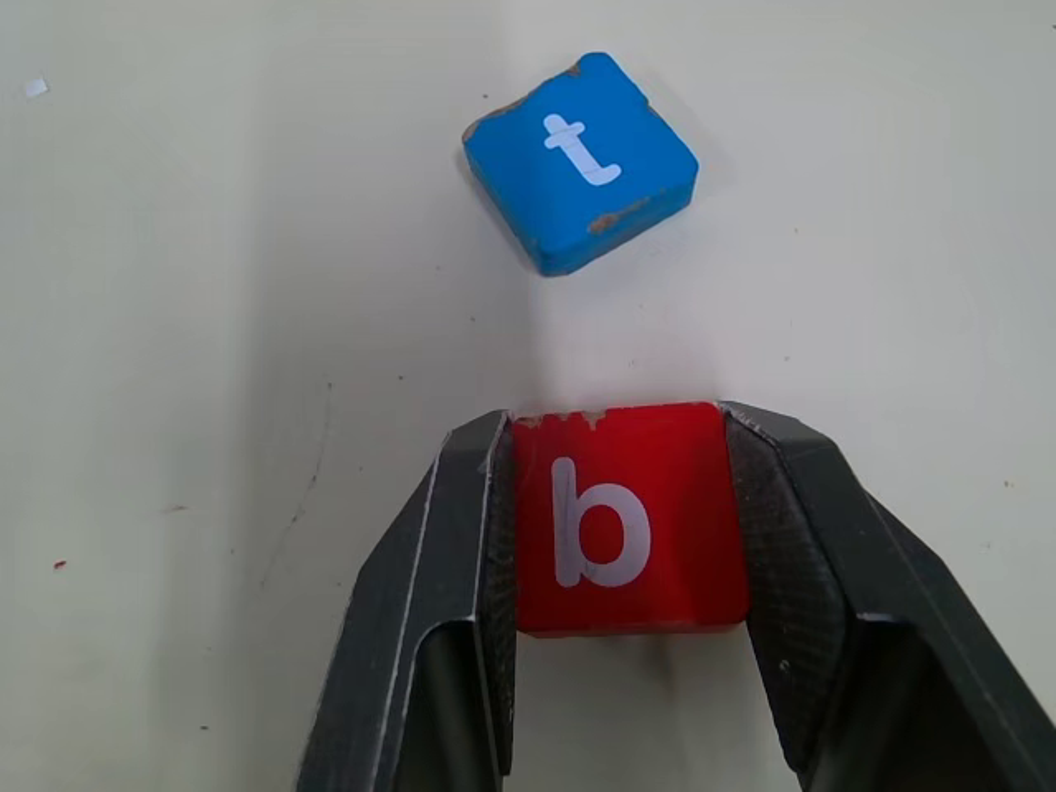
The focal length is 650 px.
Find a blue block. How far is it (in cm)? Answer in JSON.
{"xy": [581, 165], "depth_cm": 11.8}
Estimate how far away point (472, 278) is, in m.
0.125
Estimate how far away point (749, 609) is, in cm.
8.4
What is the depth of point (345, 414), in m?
0.119
